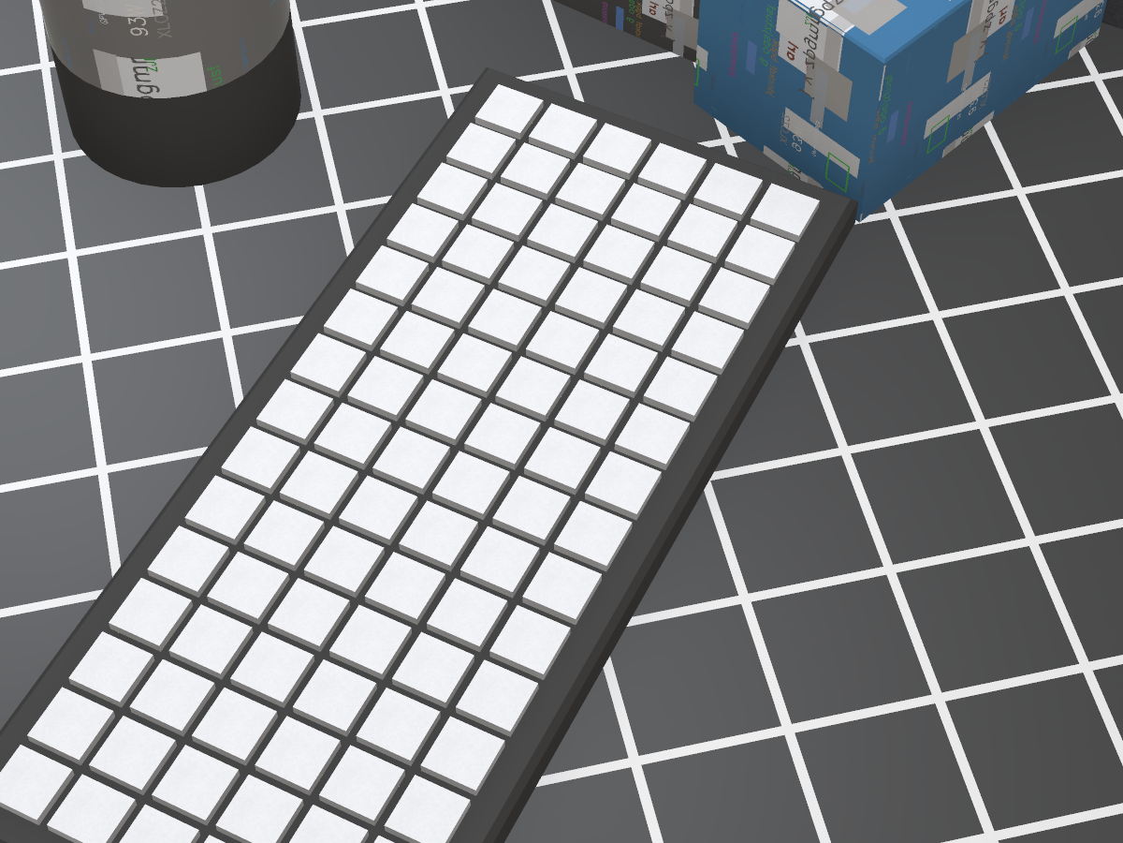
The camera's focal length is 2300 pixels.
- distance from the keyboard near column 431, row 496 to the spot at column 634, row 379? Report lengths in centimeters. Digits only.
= 6.9
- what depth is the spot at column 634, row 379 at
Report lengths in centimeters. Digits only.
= 66.3
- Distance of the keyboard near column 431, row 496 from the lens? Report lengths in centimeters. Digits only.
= 64.2
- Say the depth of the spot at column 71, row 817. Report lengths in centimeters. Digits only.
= 58.0
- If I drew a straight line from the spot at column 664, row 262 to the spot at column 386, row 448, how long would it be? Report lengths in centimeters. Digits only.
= 10.6
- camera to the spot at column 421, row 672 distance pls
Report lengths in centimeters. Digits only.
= 60.5
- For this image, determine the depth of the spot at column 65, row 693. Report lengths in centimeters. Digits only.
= 60.1
